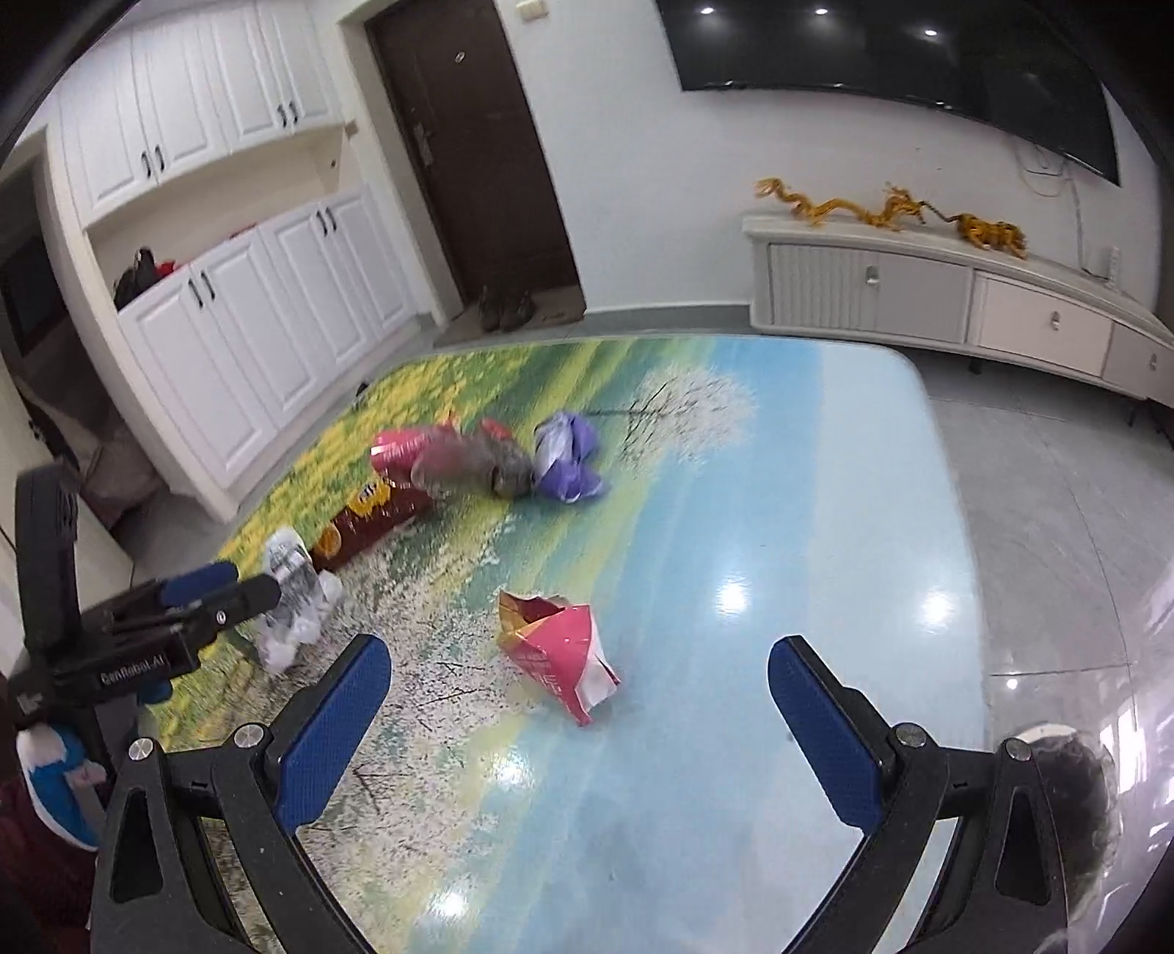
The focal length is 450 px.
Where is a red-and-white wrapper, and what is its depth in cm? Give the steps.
Location: (552, 641)
Edges: (528, 675), (590, 610)
Size in the image = sqrt((590 - 528)^2 + (675 - 610)^2) = 90 px
True size: about 3.6 cm
Depth = focal length * true size / size in the image = 450 * 3.6 / 90 = 18.0 cm
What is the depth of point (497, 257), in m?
2.060
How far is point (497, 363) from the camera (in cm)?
44.3
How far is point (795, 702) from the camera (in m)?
0.088
